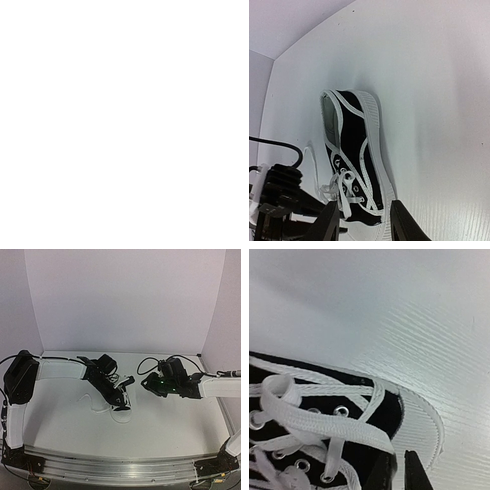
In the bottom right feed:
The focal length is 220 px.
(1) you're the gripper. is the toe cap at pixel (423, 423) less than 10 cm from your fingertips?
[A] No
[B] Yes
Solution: [B] Yes
